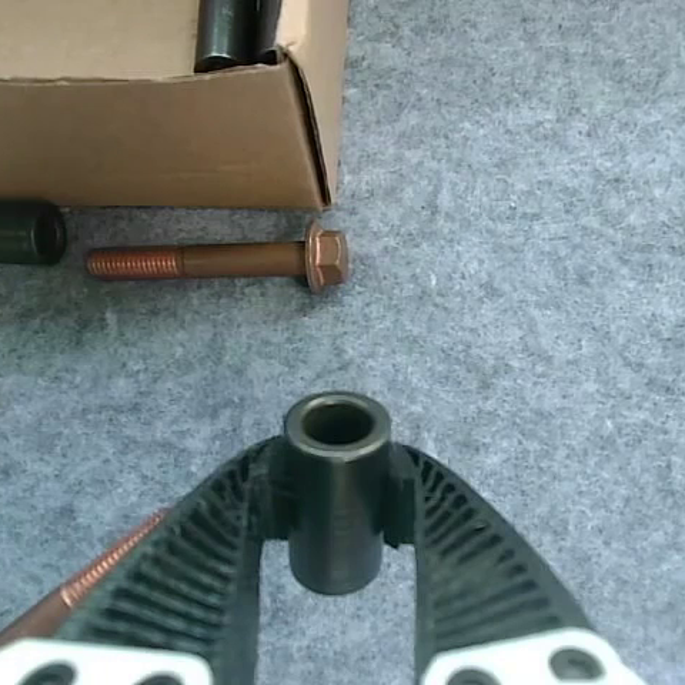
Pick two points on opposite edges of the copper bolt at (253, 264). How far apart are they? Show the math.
Actual size ≈ 6.2 cm
Edge pixels: (137, 279), (347, 253)
Size in pixels = √((347 - 137)² + (279 - 253)²) = 212 px
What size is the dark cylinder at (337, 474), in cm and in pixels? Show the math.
Actual size ≈ 3.9 cm
Edge pixels: (337, 393), (337, 594)
Size in pixels = 594 - 393 = 201 px
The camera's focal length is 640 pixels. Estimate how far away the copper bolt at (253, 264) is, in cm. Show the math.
Depth = focal length · actual size / size in pixels = 640 · 6.2 / 212 = 18.7 cm
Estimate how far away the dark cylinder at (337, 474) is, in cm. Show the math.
Depth = focal length · actual size / size in pixels = 640 · 3.9 / 201 = 12.4 cm
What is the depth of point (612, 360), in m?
0.18
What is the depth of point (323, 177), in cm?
18.0
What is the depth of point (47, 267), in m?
0.20
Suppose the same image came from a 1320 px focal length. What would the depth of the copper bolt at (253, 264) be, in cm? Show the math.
Depth = focal length · actual size / size in pixels = 1320 · 6.2 / 212 = 38.6 cm
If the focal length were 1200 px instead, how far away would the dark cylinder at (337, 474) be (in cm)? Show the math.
Depth = focal length · actual size / size in pixels = 1200 · 3.9 / 201 = 23.3 cm
